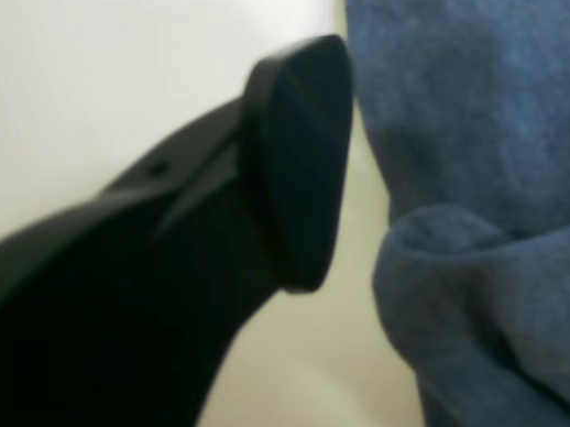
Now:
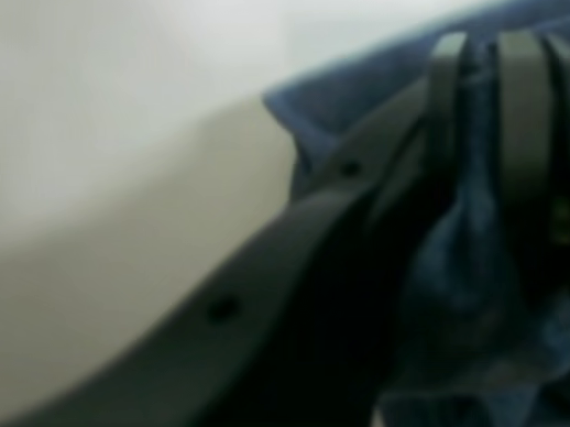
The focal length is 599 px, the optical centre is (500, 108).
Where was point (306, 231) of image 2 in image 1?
on the gripper
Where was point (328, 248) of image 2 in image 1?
on the gripper
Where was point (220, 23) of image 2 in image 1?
[284, 16]
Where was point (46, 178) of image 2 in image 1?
[148, 127]
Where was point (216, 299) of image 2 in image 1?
on the gripper
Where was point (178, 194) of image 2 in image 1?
hidden
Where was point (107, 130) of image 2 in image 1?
[196, 92]
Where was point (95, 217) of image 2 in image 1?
hidden
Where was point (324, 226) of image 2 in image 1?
on the gripper
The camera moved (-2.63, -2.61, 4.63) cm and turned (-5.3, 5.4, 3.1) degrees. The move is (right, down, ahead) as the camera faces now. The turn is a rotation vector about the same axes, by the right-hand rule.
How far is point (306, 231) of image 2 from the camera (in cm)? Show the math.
Same point in image 1: it moves with the camera, so can't triangulate
Estimated depth ≈ 7.3 cm
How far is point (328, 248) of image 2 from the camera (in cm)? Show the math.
Same point in image 1: it moves with the camera, so can't triangulate
Estimated depth ≈ 7.2 cm
